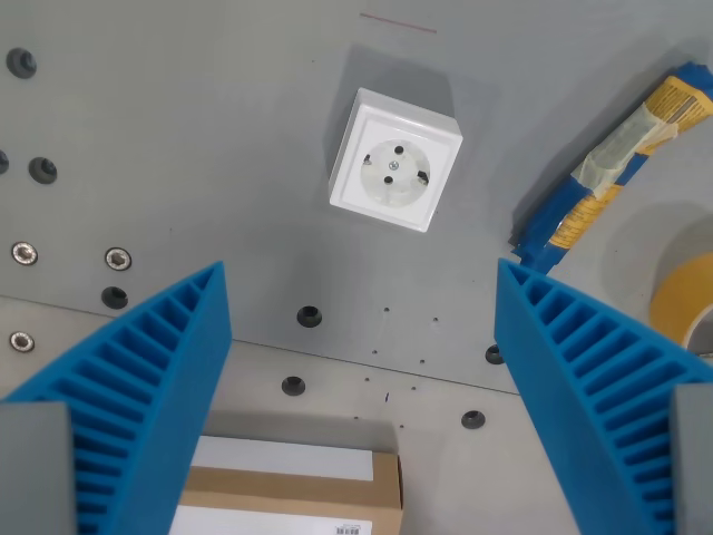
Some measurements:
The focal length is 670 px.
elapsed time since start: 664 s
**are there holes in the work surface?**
Yes, there are several holes in it.

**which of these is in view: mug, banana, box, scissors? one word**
Box

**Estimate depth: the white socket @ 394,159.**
39.7 centimeters.

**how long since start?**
664 s

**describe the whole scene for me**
A wrist or gripper camera looks down at a grey surface with holes and a few metal screws in it. A white power socket sits near the top middle, with a blue and yellow wrapped item and a yellow roll to the right and a cardboard box at the bottom. Blue ribbed gripper fingers come in from both sides.

